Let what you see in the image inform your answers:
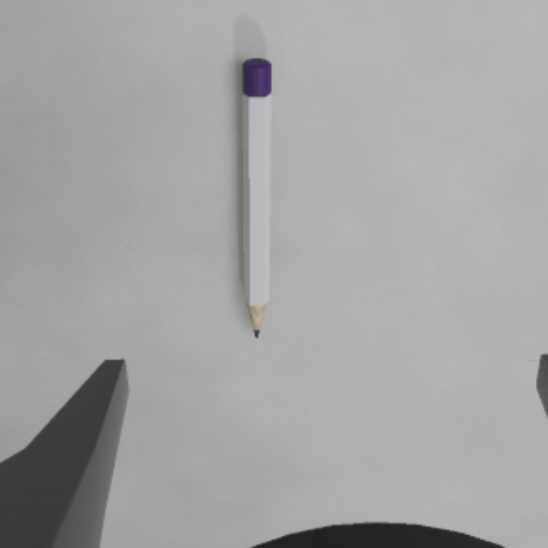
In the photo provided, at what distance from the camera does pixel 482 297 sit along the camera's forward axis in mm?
332

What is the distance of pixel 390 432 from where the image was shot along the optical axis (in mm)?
370

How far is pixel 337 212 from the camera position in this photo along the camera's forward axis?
31.2 cm

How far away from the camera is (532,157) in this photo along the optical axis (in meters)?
0.299

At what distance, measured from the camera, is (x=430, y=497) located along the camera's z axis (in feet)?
1.281

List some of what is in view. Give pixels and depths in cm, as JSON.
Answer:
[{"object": "pencil", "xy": [257, 185], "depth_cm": 29.6}]

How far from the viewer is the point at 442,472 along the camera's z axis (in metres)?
0.382

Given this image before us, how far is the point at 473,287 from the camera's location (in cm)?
32.9

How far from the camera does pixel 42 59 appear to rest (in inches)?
11.08

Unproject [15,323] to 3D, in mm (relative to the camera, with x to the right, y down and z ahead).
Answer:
(-109, 21, 341)

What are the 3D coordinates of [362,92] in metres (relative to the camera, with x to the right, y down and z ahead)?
(0.032, -0.066, 0.287)
